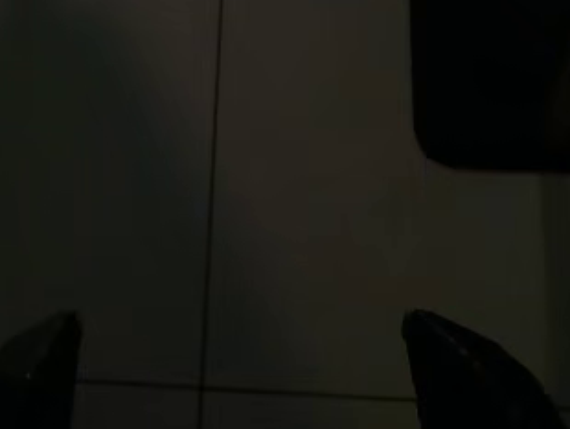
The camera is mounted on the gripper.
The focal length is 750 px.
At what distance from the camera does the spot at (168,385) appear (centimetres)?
65.6

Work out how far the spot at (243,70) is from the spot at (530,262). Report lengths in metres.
0.336

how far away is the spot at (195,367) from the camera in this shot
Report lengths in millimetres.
664

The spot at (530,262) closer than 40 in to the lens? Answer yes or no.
yes

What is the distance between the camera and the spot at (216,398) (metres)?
0.658

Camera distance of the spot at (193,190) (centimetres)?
72.4

